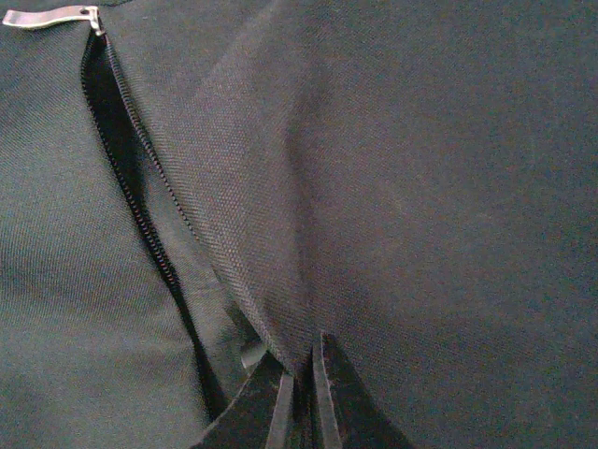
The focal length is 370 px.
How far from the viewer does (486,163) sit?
6.76 inches

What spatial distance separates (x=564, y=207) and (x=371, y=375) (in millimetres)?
124

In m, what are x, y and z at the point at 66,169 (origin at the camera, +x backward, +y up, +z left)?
(-0.137, 0.020, 0.088)

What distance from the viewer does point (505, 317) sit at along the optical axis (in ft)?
0.52

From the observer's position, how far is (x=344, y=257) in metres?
0.15

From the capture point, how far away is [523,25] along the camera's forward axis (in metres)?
0.18

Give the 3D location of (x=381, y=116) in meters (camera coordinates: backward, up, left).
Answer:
(-0.168, 0.049, -0.038)

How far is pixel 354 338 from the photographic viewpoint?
14.0 centimetres

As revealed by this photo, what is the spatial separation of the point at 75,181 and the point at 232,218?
0.08 m

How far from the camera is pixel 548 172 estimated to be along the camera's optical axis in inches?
6.92

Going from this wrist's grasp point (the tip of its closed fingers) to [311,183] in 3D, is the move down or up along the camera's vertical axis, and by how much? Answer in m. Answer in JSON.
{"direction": "up", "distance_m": 0.050}

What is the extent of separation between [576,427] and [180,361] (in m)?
0.17

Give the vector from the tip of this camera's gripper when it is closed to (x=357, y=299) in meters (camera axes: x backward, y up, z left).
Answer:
(-0.049, 0.004, -0.022)

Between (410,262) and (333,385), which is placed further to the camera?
(410,262)

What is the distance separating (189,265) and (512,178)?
0.15m

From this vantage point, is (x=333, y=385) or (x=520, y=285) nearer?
(x=333, y=385)

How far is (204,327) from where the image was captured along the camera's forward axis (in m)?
0.15

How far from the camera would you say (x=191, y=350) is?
14.5cm

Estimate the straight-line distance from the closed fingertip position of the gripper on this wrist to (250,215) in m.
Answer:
0.04

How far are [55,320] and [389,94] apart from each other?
17.1cm

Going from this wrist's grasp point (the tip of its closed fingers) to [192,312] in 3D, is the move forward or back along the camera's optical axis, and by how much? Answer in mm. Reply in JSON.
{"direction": "forward", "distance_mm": 54}

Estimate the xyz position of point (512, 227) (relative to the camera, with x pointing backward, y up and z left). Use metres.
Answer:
(-0.170, -0.002, -0.100)

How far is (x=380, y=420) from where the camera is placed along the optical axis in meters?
0.05

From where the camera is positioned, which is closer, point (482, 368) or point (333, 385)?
point (333, 385)
